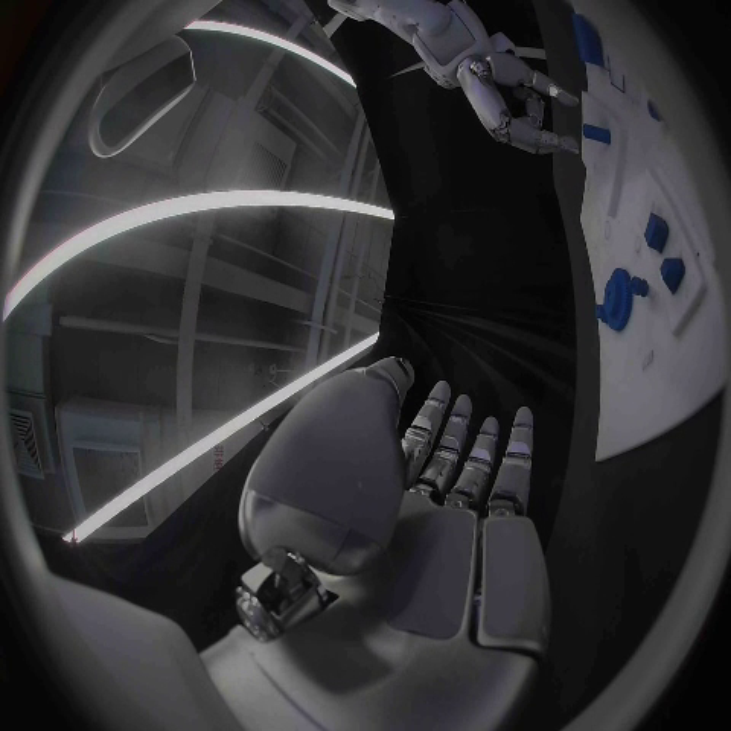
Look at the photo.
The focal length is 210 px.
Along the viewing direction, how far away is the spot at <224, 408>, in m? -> 2.031
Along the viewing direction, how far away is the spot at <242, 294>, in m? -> 1.783
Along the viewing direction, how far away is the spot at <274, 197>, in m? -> 1.155
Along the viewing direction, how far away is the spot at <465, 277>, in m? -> 1.126
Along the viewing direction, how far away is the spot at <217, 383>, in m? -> 1.930
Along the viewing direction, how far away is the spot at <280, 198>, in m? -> 1.193
